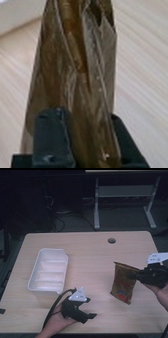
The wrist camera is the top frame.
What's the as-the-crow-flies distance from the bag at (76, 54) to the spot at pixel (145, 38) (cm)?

32.0

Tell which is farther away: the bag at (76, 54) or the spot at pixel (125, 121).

spot at pixel (125, 121)

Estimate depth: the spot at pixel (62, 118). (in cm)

9.4

